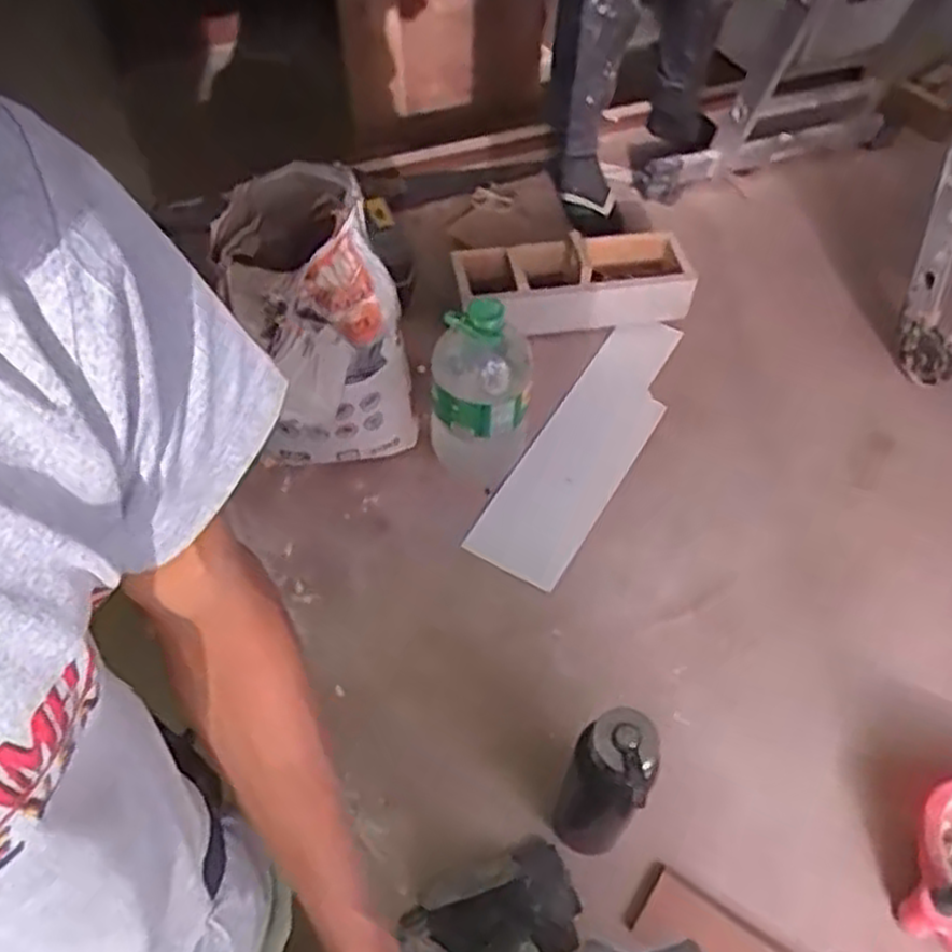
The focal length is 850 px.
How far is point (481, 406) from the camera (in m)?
1.15
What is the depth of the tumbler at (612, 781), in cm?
90.2
